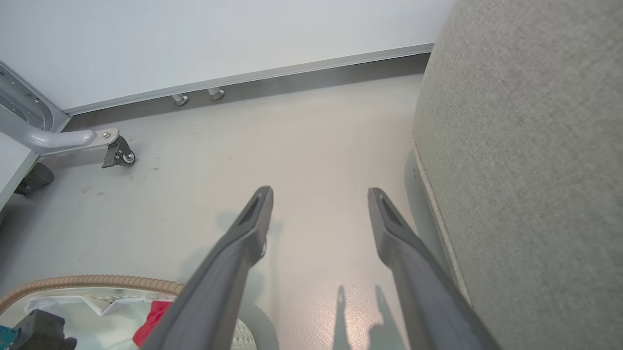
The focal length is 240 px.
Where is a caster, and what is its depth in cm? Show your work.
Pixel: (119, 154)
Endpoints: (117, 137), (118, 165)
Apparent size = √((118 - 117)² + (165 - 137)²) = 28 px
Physical size ≈ 6.0 cm
Distance = focal length × physical size / apparent size = 240 × 6.0 / 28 = 51.4 cm
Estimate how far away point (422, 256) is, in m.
0.072
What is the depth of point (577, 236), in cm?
9.5
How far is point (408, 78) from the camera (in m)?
0.536
